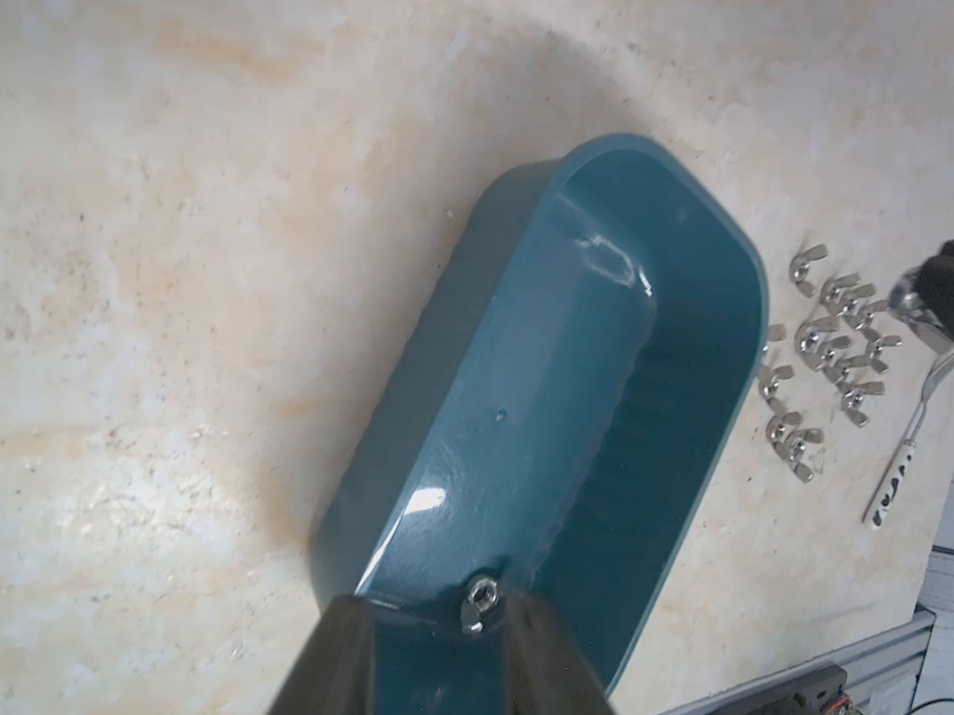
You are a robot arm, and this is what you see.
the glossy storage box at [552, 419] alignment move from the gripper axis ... Right: 73 mm, down: 112 mm.
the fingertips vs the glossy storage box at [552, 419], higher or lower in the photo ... Lower.
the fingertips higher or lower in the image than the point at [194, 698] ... Higher.
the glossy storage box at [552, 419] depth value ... 308 mm.
